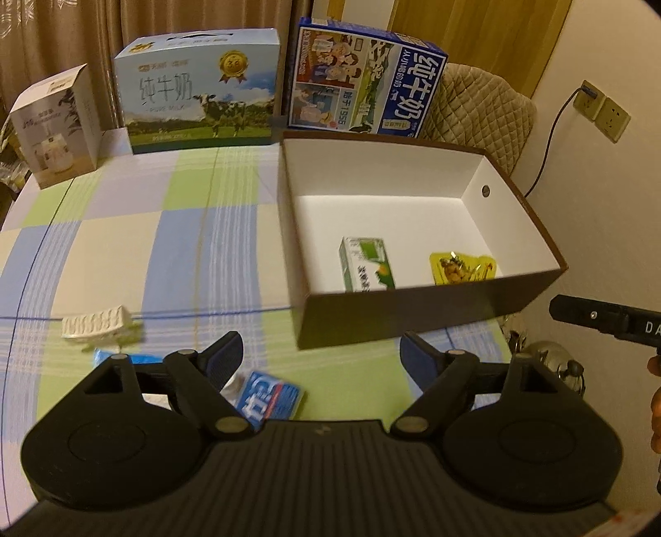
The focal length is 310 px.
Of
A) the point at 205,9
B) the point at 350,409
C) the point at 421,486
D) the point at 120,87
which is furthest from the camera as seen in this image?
the point at 205,9

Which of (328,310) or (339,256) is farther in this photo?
(339,256)

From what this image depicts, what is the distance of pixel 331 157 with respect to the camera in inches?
16.30

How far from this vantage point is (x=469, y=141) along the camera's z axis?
0.688m

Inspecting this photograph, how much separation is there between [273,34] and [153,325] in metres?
0.489

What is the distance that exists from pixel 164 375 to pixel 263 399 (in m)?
0.195

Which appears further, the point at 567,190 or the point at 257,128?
the point at 567,190

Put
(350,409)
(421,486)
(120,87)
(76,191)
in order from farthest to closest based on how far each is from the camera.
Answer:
(76,191) → (120,87) → (350,409) → (421,486)

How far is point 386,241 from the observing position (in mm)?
439

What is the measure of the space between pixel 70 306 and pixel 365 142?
45.6cm

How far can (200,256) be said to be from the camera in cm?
37.6

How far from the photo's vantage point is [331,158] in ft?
1.364

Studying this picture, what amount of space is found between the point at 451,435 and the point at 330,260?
1.155ft

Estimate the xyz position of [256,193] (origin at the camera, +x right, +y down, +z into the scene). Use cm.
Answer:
(-10.3, -10.6, 46.0)

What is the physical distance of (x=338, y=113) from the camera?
56.0cm

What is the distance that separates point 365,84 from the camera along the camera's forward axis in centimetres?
50.7

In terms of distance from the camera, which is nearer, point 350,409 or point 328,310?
point 328,310

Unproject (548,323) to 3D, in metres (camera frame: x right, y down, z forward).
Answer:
(0.659, 0.178, 0.716)

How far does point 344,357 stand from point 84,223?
428 mm

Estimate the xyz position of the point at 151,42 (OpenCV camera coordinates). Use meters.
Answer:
(-0.289, -0.371, 0.360)

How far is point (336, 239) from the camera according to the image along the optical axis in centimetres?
42.6

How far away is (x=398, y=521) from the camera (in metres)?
0.035

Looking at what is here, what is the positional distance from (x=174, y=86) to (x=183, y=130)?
90mm
